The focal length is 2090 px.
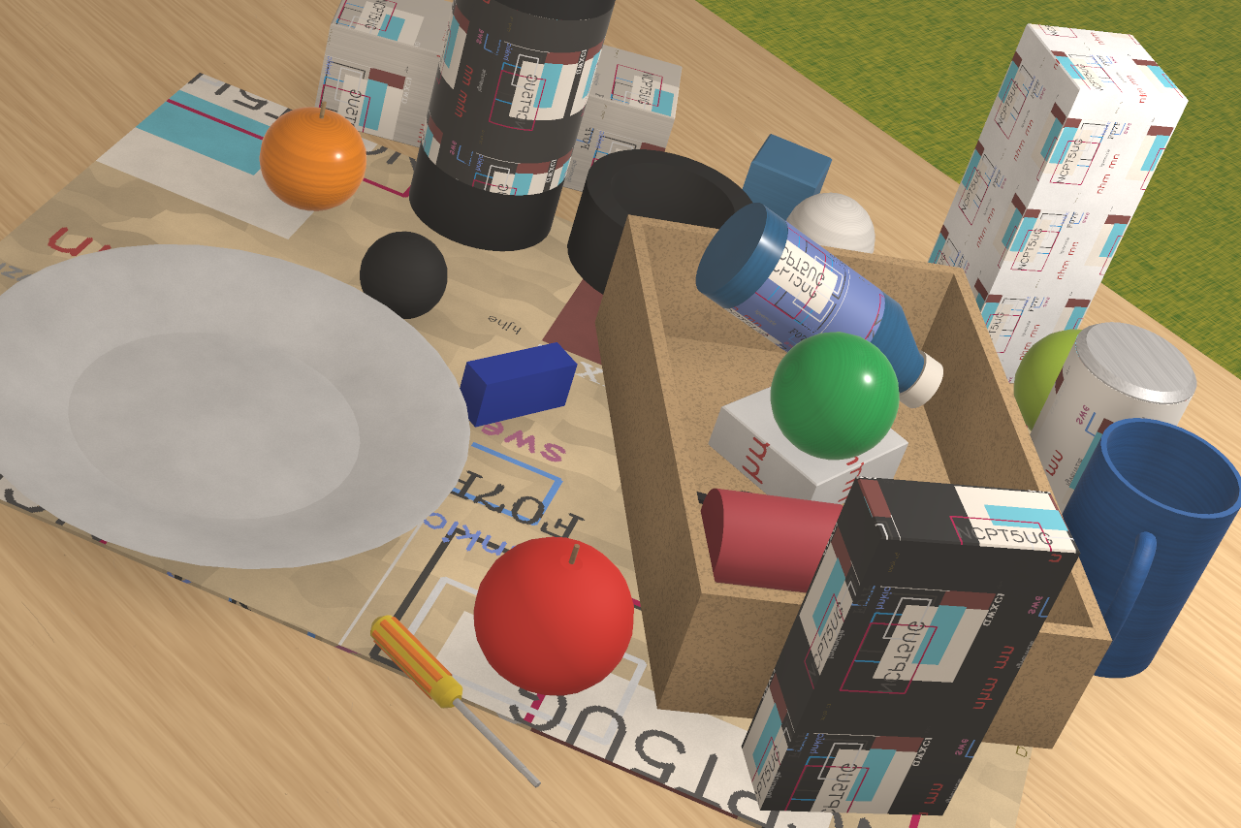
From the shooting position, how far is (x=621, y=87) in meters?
1.28

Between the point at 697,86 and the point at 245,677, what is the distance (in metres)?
0.67

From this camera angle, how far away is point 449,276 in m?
1.20

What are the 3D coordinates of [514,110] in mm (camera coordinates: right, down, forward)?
(-59, -170, 1169)

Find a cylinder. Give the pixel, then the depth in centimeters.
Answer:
(766,538), 101.6 centimeters

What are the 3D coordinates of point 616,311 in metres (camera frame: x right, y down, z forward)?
(-0.002, -0.056, 1.150)

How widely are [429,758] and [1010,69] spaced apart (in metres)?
0.54

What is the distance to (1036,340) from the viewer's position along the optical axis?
124.0cm

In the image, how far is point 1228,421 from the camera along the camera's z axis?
50.93 inches

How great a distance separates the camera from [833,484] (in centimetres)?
109.3

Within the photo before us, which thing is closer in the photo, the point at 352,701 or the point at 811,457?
the point at 352,701

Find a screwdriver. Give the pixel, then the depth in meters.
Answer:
(433, 679), 0.928 meters

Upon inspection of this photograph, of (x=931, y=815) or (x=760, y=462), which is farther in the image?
(x=760, y=462)

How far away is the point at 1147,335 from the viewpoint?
110.0cm

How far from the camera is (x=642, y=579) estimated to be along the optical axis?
102.2 centimetres

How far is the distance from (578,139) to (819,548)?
37.4 cm

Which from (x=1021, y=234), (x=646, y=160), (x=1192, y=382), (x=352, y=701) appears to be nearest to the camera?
(x=352, y=701)

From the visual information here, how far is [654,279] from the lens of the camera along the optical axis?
117.4cm

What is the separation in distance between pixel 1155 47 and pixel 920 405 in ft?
8.64
